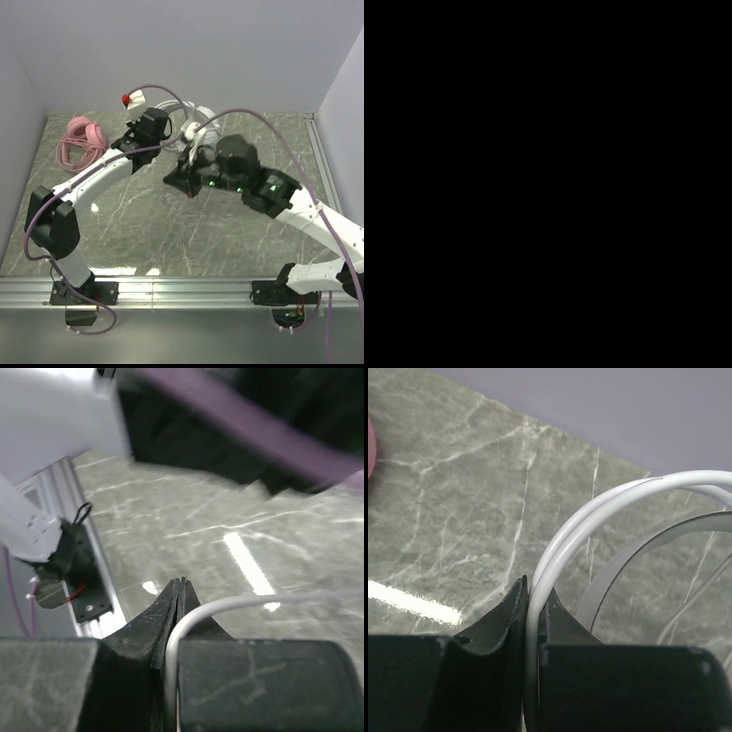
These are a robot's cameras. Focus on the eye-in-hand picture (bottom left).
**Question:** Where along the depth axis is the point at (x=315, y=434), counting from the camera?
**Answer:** 13.9 cm

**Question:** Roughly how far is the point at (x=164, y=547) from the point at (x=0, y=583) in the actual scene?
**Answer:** 35.1 cm

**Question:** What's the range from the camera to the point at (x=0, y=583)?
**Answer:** 61.4 cm

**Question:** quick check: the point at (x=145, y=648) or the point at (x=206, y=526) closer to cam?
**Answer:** the point at (x=145, y=648)

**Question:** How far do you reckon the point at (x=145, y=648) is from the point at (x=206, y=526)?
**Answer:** 48.8 cm

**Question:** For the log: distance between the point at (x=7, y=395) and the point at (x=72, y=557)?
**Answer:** 36.2 cm

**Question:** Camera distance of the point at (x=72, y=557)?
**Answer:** 48.5 cm

